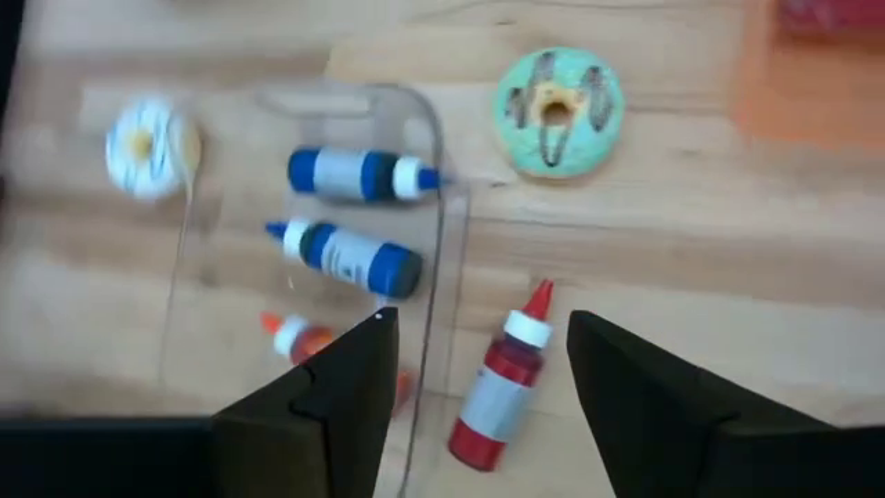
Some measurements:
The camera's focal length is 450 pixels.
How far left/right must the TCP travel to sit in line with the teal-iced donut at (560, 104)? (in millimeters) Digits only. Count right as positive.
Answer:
+62
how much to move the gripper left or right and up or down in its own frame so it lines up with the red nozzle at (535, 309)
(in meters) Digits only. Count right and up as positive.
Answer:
[+0.047, -0.078]
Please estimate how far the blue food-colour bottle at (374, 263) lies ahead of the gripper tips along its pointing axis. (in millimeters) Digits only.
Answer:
175
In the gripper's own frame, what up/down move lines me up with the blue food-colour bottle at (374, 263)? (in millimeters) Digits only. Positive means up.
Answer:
-55
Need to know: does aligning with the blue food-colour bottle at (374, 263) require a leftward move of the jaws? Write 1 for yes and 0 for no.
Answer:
1
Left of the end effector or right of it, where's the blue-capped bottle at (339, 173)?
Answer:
left
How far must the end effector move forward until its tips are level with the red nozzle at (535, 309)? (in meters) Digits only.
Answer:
0.156
